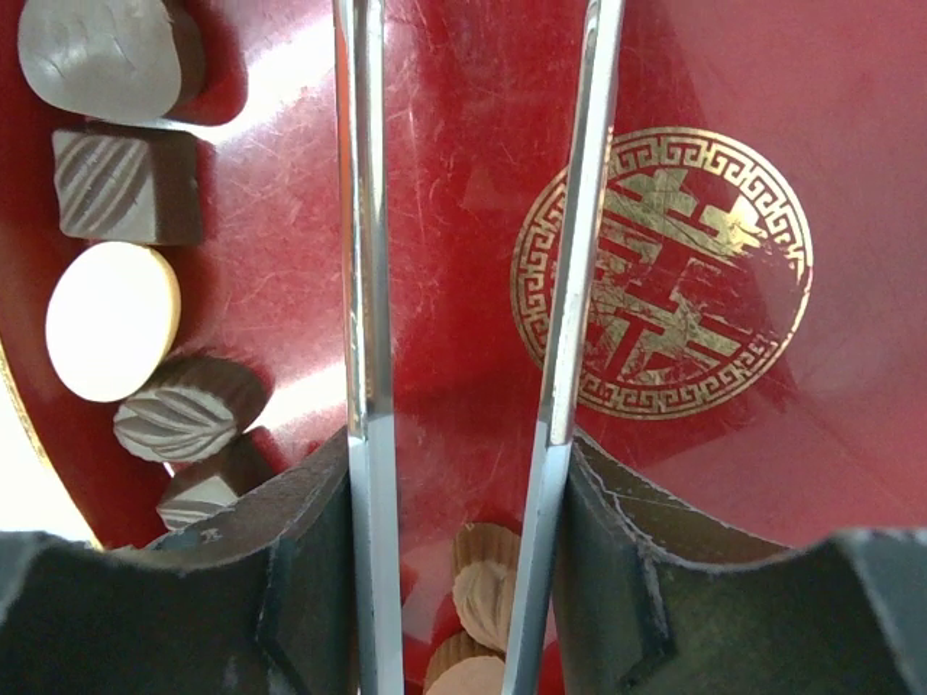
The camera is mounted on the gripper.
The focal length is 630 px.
To slide the round gold emblem toward the centre of the photo, which side of it should you push on, left or right?
a: left
b: right
Answer: b
If the round gold emblem is the target, which direction of camera turn would worsen the aim, left or right?
a: left
b: right
Answer: a
